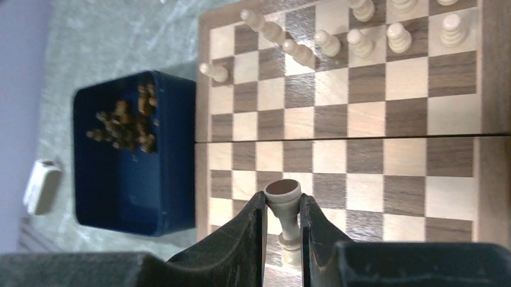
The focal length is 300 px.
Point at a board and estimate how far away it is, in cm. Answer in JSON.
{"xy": [365, 127], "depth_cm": 24.2}
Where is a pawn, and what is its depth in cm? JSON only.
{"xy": [326, 40], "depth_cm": 23.6}
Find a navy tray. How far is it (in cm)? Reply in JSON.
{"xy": [133, 184], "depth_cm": 43.1}
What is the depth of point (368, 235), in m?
0.243
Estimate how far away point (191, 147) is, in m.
0.346
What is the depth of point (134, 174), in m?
0.431
